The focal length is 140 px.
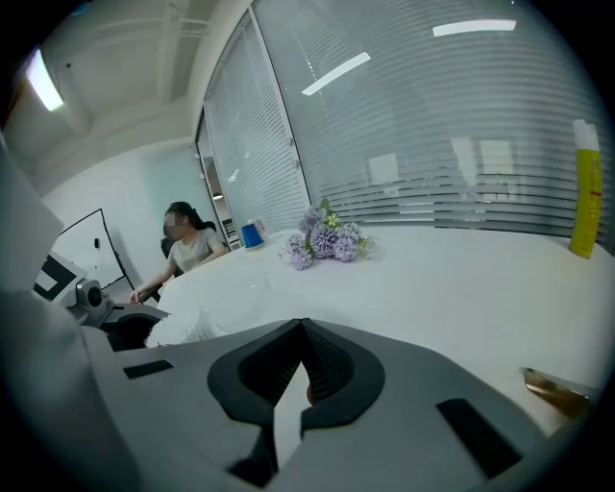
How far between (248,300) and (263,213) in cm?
73.6

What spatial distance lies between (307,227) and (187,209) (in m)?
1.021

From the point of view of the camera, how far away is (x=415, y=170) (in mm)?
290

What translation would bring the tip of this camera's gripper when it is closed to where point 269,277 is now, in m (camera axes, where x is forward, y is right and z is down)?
(0.181, -0.067, 0.010)

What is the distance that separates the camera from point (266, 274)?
0.305m

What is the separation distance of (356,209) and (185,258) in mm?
1044

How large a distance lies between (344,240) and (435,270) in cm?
15.1

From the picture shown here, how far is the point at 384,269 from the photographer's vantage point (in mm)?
209

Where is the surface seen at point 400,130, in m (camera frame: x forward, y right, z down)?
(0.269, 0.236, -0.292)

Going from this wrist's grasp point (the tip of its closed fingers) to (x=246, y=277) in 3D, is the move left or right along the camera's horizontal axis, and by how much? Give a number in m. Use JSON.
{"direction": "left", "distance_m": 0.129}

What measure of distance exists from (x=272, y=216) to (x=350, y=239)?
653 millimetres

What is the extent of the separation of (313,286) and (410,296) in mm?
134

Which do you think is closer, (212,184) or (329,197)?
(329,197)

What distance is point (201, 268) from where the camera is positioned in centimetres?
48.5

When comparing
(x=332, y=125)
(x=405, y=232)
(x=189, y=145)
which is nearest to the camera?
(x=405, y=232)

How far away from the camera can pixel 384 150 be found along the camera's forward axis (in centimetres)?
32.1

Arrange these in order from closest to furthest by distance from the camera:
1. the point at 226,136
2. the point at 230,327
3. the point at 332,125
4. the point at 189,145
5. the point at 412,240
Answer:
the point at 230,327 < the point at 412,240 < the point at 332,125 < the point at 226,136 < the point at 189,145

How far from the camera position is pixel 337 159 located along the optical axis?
430 millimetres

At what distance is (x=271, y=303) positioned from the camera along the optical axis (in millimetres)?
205

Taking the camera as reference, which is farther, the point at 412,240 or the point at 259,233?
the point at 259,233

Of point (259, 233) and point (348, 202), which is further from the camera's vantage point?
point (259, 233)

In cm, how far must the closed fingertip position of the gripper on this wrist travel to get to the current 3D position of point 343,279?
12.9

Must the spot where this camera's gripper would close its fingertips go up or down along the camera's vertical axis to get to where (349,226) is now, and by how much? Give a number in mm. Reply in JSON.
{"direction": "up", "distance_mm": 89}

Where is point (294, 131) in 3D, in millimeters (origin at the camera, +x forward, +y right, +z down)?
(485, -45, -454)

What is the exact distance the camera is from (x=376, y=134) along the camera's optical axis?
31.5 cm

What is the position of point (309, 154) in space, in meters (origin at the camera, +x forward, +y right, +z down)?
(0.490, 0.015, -0.344)

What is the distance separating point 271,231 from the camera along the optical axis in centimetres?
89.1
